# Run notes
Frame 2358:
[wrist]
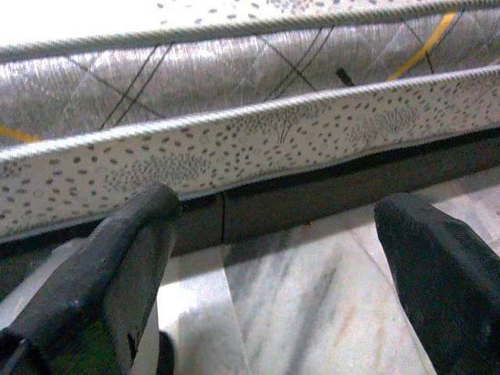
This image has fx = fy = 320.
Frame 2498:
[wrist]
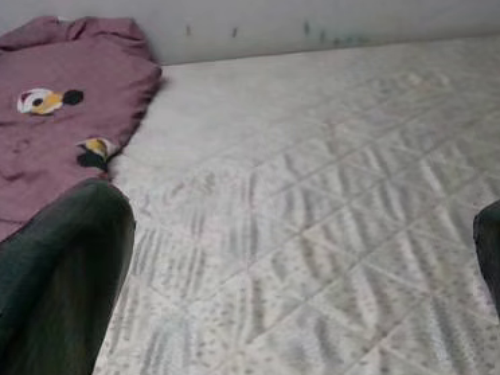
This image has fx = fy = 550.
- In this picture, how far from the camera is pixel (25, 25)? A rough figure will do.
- 137 cm
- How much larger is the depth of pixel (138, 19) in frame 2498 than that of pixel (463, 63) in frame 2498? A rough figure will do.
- 19 cm
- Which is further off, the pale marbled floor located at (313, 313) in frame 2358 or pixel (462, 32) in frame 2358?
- The pale marbled floor located at (313, 313) in frame 2358
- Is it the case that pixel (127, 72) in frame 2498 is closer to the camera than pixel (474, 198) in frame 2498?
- No
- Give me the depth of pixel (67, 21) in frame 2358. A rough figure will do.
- 24 cm
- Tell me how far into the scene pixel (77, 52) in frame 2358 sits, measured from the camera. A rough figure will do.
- 23 cm
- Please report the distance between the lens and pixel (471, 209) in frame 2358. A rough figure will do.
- 74 cm
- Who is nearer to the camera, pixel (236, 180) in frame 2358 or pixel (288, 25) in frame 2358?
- Pixel (288, 25) in frame 2358
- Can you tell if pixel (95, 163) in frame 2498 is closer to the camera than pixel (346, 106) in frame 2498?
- Yes
